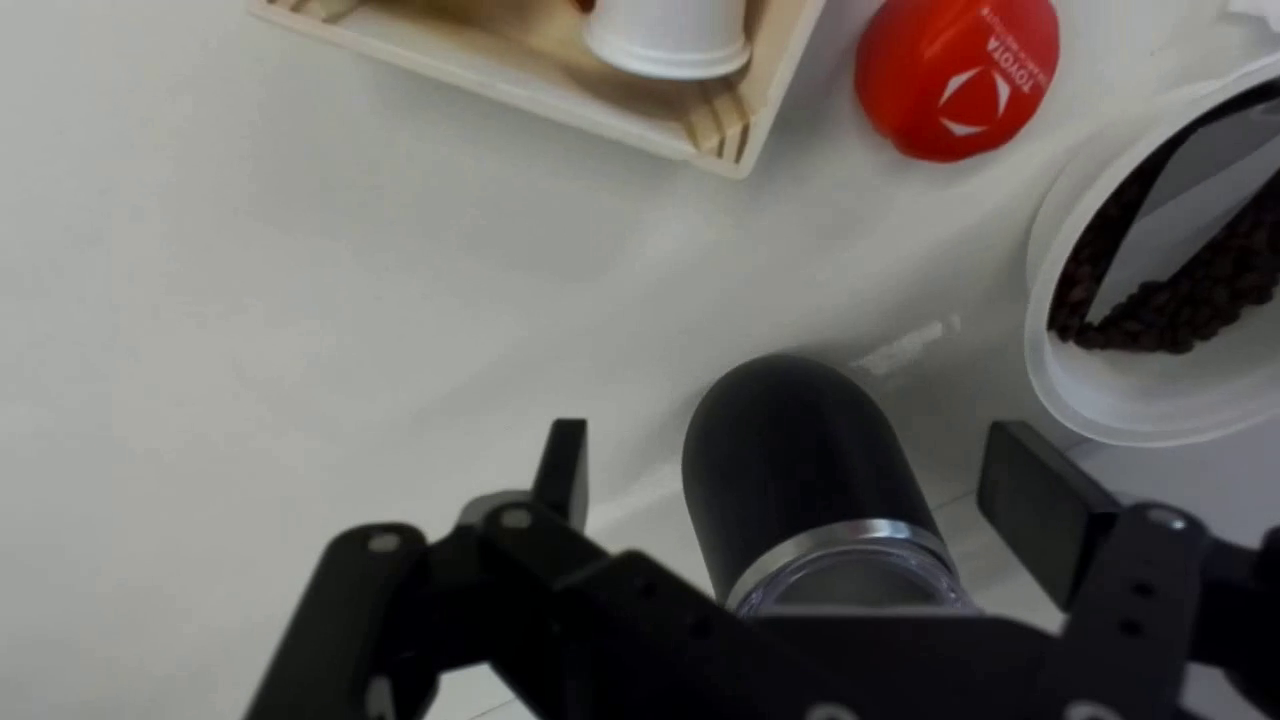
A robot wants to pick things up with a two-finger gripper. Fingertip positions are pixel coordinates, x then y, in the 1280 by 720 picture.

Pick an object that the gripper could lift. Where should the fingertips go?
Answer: [[691, 543], [947, 507]]

